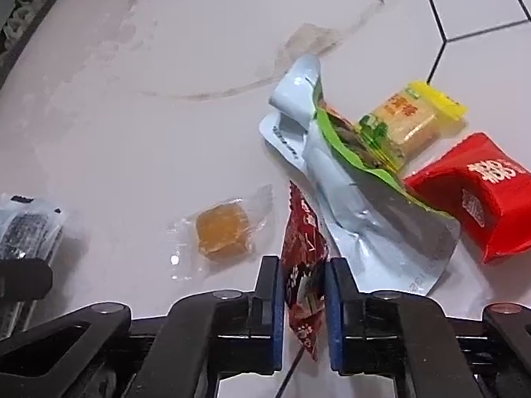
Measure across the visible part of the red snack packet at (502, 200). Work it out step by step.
Physical span ≈ 2.9 cm
Opposite edges: (477, 244), (522, 167)
Apparent span = sqrt((522 - 477)^2 + (244 - 167)^2) = 89 px
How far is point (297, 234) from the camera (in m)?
0.140
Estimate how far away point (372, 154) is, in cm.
20.1
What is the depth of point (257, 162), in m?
0.255
